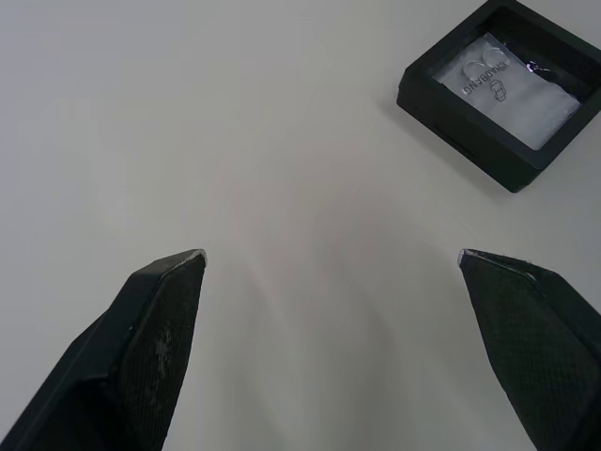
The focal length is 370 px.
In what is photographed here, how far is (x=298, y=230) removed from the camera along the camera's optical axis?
152mm

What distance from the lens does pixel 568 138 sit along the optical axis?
5.61 inches

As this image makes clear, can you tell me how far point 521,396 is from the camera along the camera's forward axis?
72 mm

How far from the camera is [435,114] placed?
0.512 feet

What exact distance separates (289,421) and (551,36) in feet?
0.618

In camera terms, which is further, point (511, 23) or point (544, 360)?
point (511, 23)

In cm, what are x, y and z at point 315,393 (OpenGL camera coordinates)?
(0.5, -6.0, -13.0)

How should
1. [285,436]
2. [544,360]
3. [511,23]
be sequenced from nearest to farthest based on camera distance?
[544,360], [285,436], [511,23]

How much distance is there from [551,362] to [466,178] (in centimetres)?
10.8

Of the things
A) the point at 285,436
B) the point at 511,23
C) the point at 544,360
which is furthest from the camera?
the point at 511,23

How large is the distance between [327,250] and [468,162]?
7.4 centimetres

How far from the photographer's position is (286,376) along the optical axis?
0.433ft

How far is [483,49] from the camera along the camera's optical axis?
171 mm

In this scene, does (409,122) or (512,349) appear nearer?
(512,349)

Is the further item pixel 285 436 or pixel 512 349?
pixel 285 436

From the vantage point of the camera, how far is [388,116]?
17.2cm

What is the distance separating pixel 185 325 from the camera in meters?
0.084

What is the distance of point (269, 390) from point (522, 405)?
3.24 inches

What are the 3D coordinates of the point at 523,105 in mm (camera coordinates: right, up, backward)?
(100, 52, -164)

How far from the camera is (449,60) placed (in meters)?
0.165

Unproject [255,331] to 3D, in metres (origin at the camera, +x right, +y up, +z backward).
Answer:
(-0.016, -0.040, -0.138)
